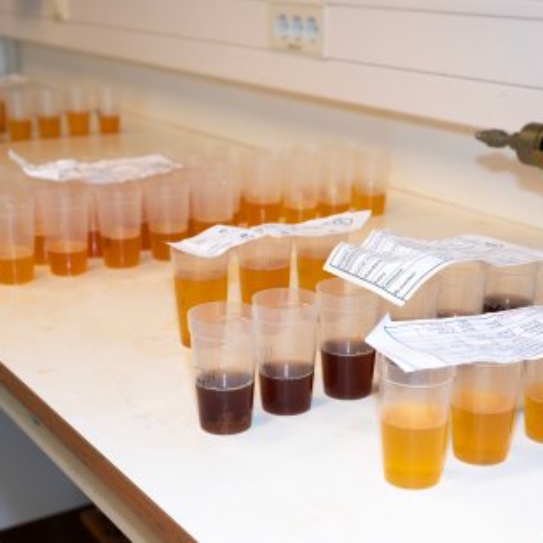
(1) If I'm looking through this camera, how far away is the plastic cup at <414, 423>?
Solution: approximately 4.1 ft
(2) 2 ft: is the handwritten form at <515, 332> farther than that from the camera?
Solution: yes
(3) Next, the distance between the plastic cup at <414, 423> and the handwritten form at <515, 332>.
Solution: approximately 0.5 ft
